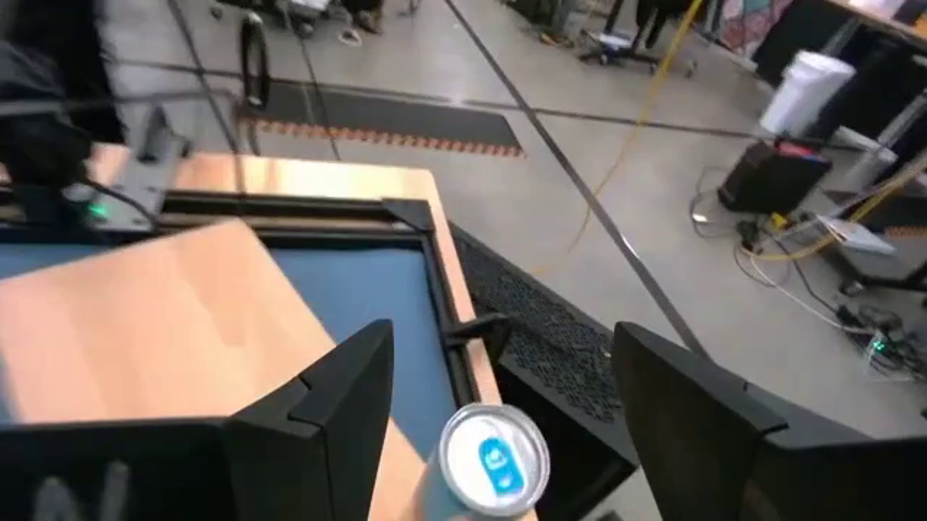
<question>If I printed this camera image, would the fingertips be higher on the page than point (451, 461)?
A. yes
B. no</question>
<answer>A. yes</answer>
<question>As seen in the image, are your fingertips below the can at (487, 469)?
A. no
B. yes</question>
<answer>A. no</answer>
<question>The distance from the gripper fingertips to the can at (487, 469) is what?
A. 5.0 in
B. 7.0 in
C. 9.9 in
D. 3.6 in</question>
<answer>A. 5.0 in</answer>
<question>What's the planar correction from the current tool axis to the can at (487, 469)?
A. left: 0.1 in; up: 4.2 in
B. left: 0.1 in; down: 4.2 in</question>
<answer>B. left: 0.1 in; down: 4.2 in</answer>
